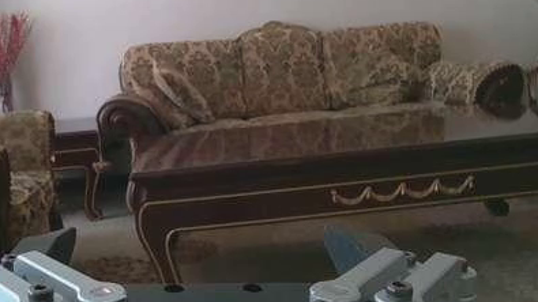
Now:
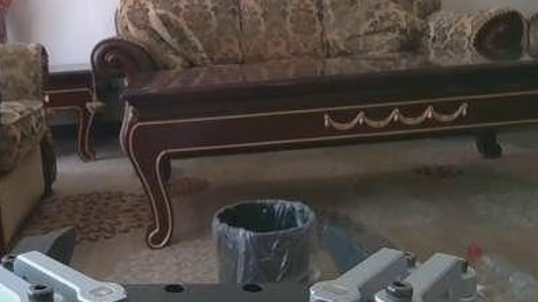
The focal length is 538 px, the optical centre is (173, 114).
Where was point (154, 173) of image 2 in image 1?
[164, 251]
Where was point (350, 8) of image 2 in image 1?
[351, 61]
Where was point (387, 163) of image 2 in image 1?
[394, 222]
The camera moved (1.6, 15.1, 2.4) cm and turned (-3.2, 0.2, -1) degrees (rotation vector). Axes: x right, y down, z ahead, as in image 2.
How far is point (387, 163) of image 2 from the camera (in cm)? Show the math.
In image 1: (394, 222)
Lens distortion: small
Corrected for the turn = (394, 222) rotated by (3.2, -0.2, 1) degrees = (388, 195)
Shift in y = 195 - 163 = 32 px
Pixels from centre = 195 - 114 = 81 px
Depth = (focal length * move down - pixels from centre * move ahead) / shift = (538 * 15.1 - 81 * 2.4) / 32 = (8123.8 - 194.4) / 32 = 7929.4 / 32 = 247.8 cm
